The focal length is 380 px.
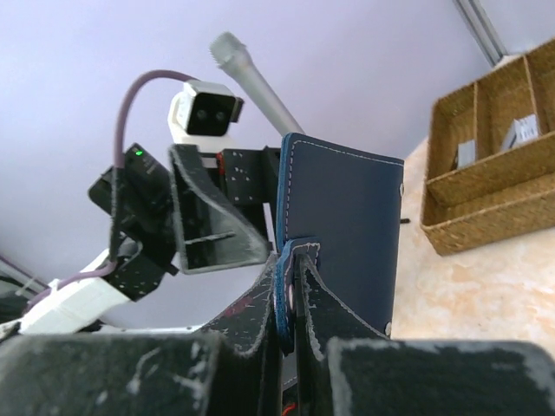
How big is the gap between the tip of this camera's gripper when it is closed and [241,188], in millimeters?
170

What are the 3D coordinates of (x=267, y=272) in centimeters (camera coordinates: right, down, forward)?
(-0.3, 2.1, 12.1)

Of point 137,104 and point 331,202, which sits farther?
point 137,104

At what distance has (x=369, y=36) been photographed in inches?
29.94

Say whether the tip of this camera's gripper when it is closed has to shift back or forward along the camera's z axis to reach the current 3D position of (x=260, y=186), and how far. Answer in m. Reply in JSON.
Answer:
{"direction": "forward", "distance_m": 0.178}

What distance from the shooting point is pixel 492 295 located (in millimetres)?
428

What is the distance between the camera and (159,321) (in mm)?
816

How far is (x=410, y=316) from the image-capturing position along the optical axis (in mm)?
495

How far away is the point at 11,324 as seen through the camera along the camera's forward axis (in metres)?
0.61

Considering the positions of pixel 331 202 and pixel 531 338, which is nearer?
pixel 331 202

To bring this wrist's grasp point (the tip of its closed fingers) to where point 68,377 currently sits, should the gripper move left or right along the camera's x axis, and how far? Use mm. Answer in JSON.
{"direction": "left", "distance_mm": 23}

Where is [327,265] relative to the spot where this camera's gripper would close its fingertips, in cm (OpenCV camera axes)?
(1.5, 0.3, 1.0)

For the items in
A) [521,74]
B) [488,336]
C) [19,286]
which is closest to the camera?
[488,336]

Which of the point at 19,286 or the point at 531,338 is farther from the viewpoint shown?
the point at 19,286

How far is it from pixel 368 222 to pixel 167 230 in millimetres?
260

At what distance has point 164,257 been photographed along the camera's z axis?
0.40m

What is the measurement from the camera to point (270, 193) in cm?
32.7

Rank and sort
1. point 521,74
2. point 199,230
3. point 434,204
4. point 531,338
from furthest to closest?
point 521,74, point 434,204, point 531,338, point 199,230

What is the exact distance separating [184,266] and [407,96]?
0.70 meters

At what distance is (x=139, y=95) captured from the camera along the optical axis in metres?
0.69

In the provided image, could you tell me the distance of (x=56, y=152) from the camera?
2.241 feet

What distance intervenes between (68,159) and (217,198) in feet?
1.77

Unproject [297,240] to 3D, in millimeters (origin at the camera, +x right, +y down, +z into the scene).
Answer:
(8, 13, 145)

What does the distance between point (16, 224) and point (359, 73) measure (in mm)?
715

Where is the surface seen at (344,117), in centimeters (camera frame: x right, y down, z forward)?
(14.4, -19.3, 79.2)

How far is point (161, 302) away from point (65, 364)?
0.83 m

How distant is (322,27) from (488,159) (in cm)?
42.5
